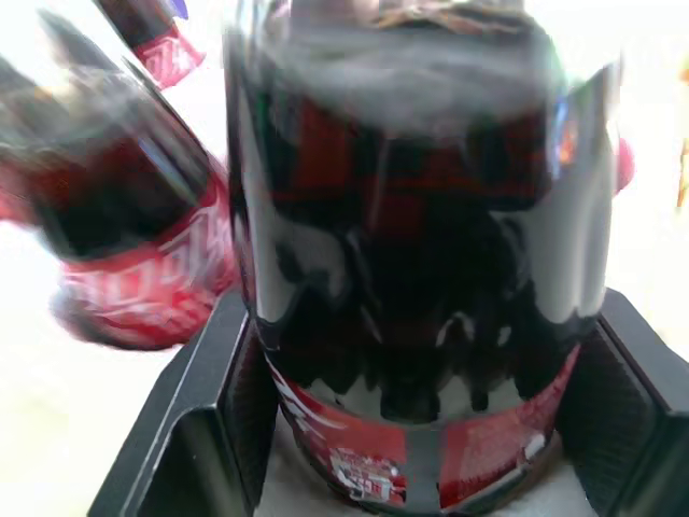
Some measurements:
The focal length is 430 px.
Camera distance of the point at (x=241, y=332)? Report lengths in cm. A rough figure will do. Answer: 7 centimeters
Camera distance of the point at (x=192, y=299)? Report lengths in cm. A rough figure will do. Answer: 10 centimeters
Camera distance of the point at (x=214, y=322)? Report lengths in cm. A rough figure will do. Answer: 7 centimeters
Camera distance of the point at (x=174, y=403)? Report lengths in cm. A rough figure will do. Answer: 6 centimeters
